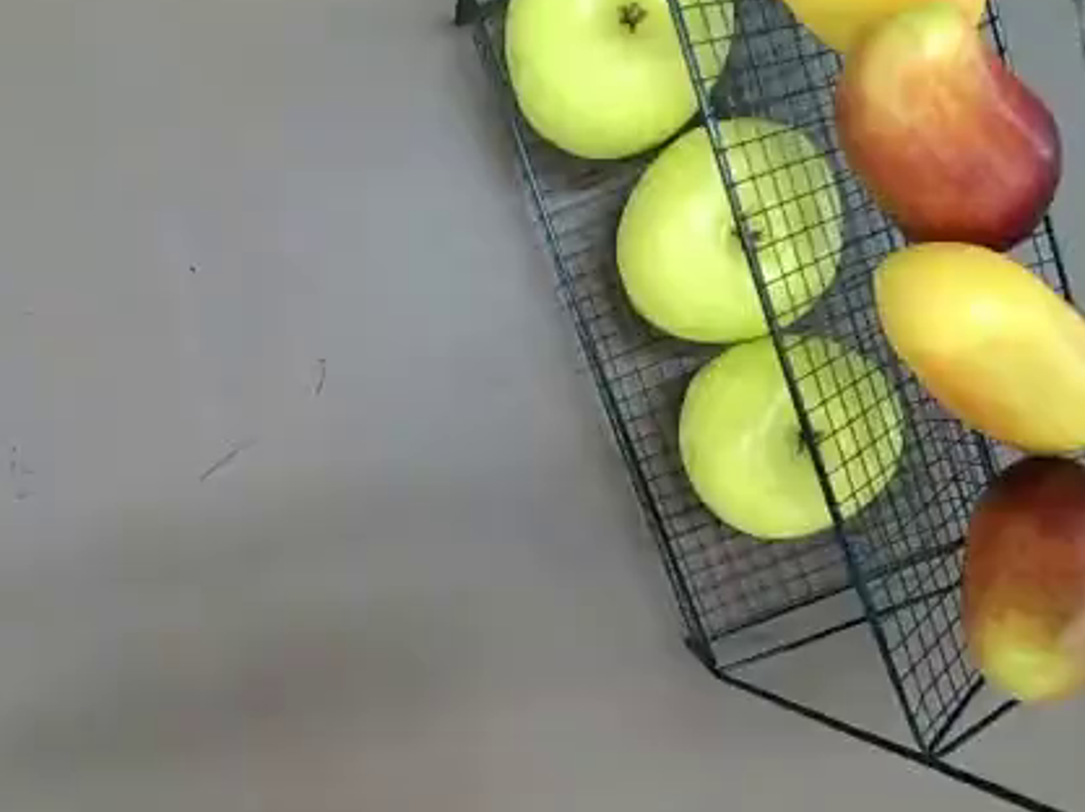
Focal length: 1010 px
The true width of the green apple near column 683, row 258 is 11 centimetres.
